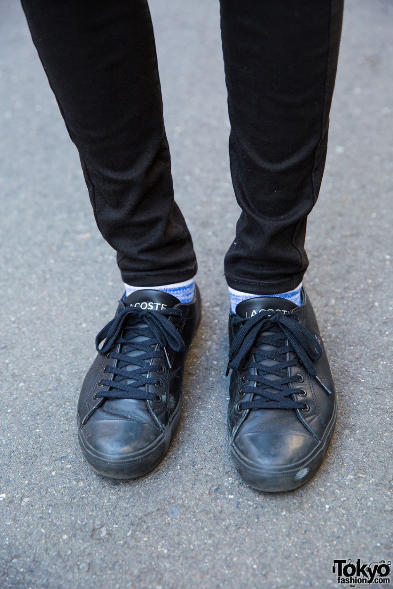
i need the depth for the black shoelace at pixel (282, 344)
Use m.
0.765
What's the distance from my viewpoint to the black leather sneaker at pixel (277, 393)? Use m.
0.734
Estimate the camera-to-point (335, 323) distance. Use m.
0.895
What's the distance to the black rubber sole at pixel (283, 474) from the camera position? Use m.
0.694
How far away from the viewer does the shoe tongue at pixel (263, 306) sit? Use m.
0.777
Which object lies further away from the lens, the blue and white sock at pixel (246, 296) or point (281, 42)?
blue and white sock at pixel (246, 296)
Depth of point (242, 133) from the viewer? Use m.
0.689
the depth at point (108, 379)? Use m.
0.757
